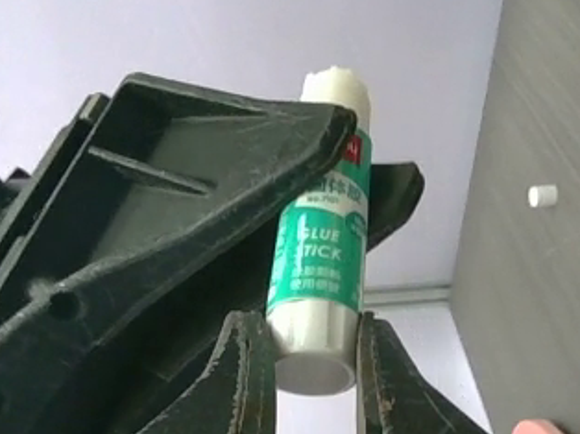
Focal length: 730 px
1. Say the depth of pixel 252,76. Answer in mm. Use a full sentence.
The range from the camera to pixel 252,76 is 859 millimetres.
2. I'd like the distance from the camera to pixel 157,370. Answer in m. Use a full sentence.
Pixel 157,370 appears at a camera distance of 0.196 metres.
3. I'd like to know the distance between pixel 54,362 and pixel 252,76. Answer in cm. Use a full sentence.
A string stretched from pixel 54,362 to pixel 252,76 would measure 71.0 centimetres.
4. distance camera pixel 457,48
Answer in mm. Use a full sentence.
Looking through the camera, pixel 457,48 is about 841 millimetres away.
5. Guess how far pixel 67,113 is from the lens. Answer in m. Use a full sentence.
The distance from the camera to pixel 67,113 is 0.880 metres.
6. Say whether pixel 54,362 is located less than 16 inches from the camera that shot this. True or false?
True.
